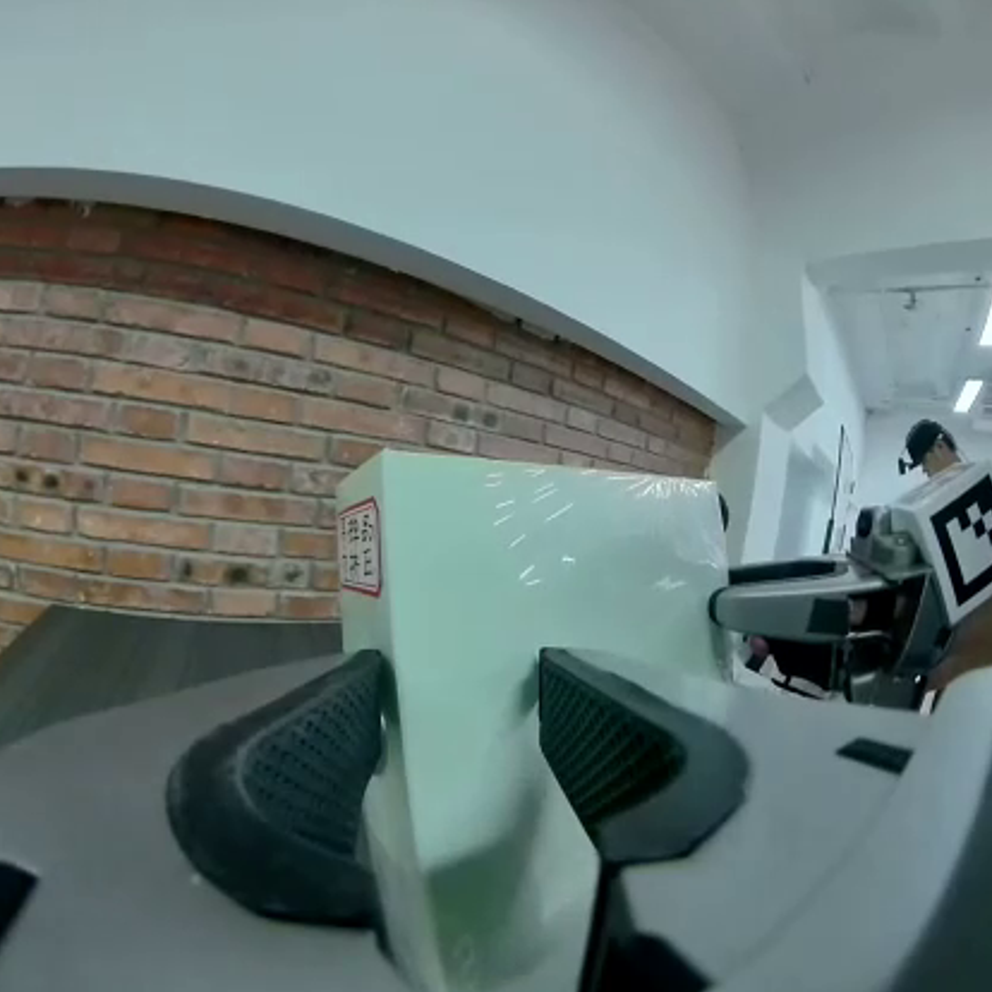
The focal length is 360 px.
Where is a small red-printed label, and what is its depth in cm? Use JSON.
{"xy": [358, 535], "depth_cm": 11.9}
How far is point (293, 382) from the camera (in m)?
0.582
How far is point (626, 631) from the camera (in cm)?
13.6
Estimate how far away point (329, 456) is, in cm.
62.4
